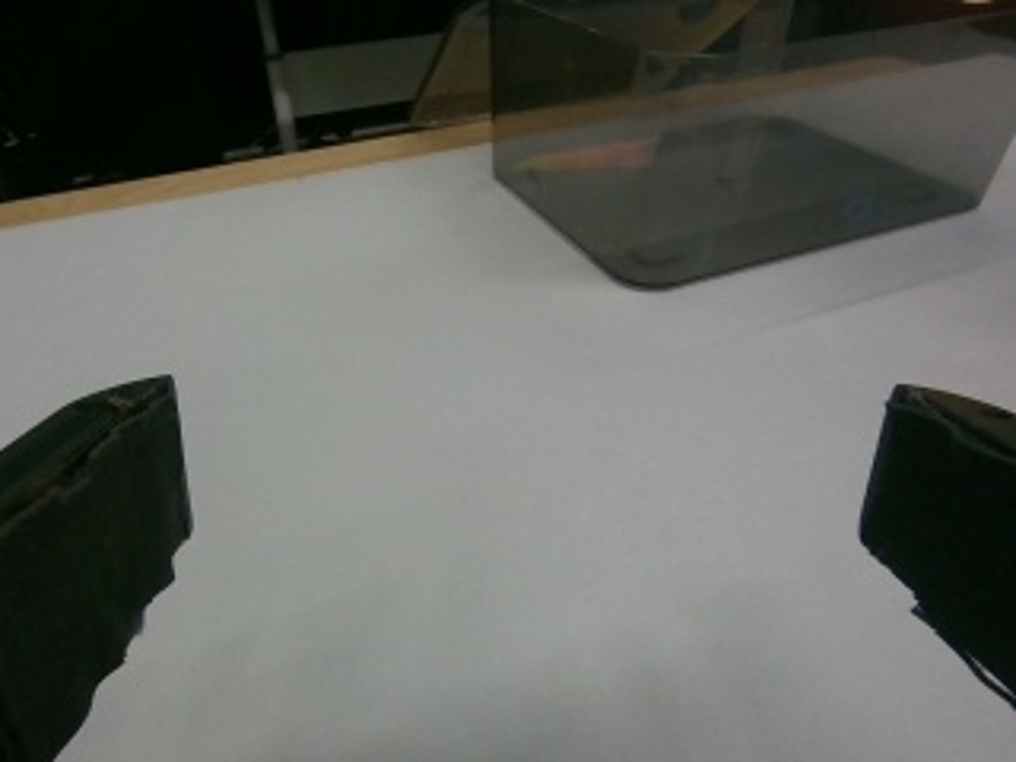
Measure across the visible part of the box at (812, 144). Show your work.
Physical span ≈ 25.6 cm
Edges: (493, 144), (1008, 144)
Apparent span = 1008 - 493 = 515 px
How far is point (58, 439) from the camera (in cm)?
7.1
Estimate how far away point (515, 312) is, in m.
0.30
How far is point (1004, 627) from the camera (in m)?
0.07
